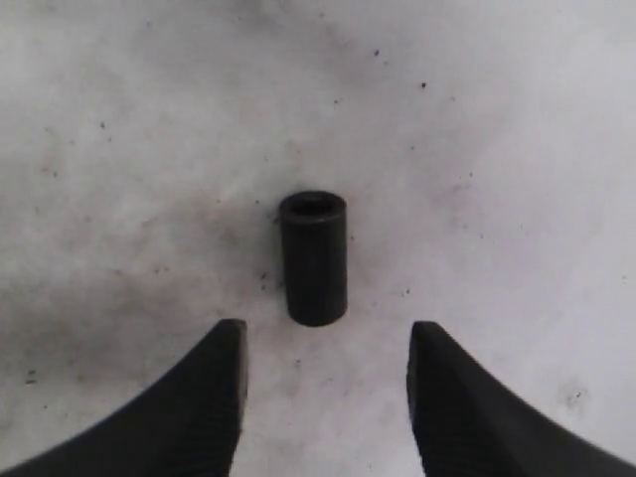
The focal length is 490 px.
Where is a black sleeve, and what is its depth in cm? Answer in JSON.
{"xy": [313, 258], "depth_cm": 13.3}
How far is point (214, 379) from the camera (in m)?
0.10
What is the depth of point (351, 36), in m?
0.13
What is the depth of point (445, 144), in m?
0.15
